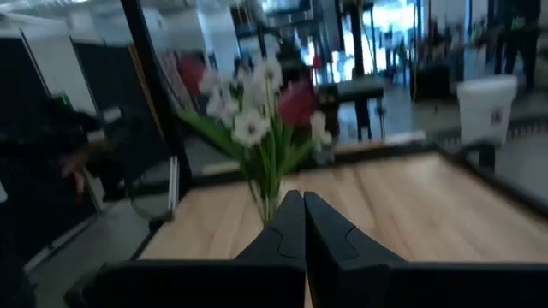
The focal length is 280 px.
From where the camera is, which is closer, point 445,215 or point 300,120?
point 300,120

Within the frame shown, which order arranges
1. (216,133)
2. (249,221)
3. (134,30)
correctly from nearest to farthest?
(216,133)
(249,221)
(134,30)

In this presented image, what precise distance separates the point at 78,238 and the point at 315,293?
2867 mm

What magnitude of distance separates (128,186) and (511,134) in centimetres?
372.5

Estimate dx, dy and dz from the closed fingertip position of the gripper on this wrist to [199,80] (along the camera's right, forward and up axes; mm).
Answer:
(-97, 208, 104)

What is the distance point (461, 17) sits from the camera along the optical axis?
4.49 metres

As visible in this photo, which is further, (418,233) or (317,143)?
(418,233)

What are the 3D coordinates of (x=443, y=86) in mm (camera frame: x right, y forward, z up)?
(2919, 4836, 1208)

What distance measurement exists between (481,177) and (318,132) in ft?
1.68

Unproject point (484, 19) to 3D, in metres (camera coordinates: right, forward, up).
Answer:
(3.273, 4.342, 2.150)

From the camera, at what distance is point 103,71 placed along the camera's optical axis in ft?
10.30

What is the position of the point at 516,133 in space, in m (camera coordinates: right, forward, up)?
(2.620, 3.005, 0.240)

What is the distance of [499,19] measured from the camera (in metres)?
4.24

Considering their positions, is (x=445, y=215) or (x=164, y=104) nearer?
(x=445, y=215)

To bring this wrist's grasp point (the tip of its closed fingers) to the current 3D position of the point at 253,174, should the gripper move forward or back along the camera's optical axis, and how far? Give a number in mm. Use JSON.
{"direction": "forward", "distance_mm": 251}

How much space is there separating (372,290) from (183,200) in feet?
2.57

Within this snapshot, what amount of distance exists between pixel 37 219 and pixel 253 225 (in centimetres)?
240.3

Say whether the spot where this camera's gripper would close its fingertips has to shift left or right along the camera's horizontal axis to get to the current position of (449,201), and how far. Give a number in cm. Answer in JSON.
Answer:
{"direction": "right", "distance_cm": 32.8}

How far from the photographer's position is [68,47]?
284.5cm

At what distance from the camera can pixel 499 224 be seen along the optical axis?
45.6 centimetres

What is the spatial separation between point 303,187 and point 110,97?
3.25 m

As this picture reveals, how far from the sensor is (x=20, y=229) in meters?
2.01

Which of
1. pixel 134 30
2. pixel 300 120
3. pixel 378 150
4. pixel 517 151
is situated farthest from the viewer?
pixel 517 151

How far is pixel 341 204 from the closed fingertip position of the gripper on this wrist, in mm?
522

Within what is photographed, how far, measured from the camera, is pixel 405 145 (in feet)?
2.71

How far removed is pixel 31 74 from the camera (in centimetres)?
227.1

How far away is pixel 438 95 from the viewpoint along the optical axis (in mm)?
4899
